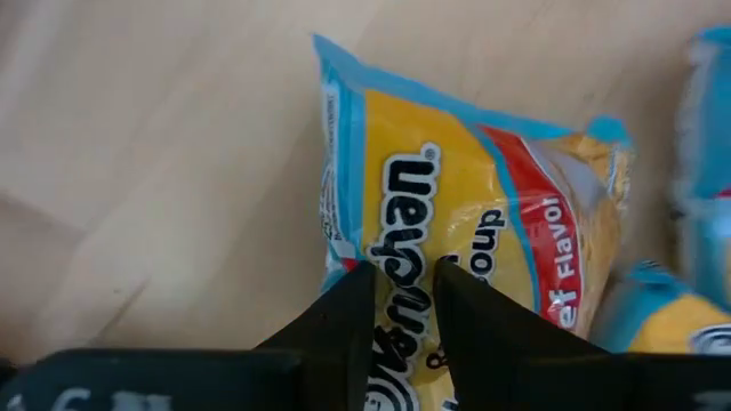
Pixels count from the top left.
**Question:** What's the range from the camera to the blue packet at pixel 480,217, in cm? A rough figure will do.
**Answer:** 10 cm.

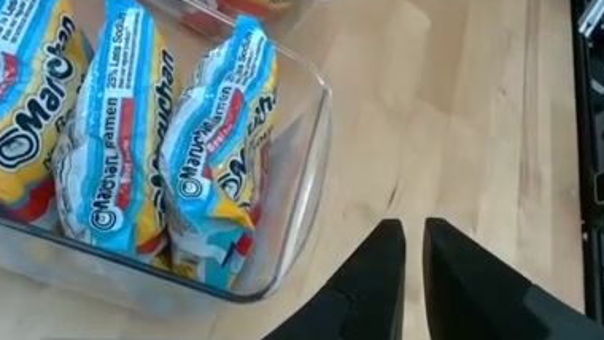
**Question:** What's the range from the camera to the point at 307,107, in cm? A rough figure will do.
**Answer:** 43 cm.

